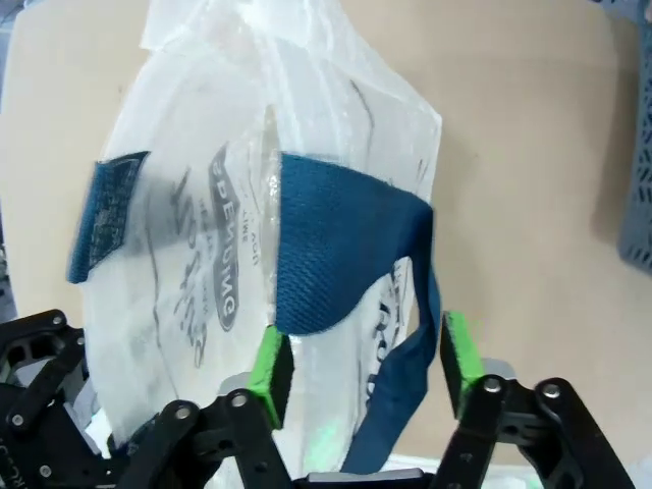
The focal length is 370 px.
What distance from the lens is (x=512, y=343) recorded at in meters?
0.377

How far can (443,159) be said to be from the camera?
1.112ft

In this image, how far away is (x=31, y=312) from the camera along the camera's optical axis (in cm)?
52.9

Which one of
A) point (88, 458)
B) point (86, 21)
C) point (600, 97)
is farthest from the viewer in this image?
point (86, 21)

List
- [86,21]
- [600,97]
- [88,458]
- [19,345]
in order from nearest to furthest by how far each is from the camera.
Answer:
[88,458]
[19,345]
[600,97]
[86,21]

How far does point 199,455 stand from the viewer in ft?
0.297

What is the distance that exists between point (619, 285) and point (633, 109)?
201mm

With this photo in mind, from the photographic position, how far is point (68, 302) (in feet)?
1.615

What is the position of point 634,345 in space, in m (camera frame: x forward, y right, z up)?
(0.345, 0.394, -0.120)

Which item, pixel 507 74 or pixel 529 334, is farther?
pixel 529 334

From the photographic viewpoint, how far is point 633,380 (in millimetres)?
357

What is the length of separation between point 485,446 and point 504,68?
349 millimetres

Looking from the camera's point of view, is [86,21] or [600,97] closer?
[600,97]

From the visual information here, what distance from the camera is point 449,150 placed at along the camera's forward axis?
336 mm

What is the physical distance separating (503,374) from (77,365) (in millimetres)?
169

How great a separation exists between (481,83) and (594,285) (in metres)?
0.254

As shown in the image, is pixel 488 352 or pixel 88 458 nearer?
pixel 88 458

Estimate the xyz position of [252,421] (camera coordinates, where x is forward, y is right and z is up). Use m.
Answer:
(0.089, -0.020, -0.045)

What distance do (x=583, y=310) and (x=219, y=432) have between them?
41.5 cm

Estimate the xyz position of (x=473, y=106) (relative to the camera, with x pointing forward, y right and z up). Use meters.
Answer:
(0.319, 0.141, 0.140)

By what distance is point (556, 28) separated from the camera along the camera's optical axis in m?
0.276

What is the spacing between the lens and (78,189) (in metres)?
0.428

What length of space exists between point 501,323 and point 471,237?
0.348 feet
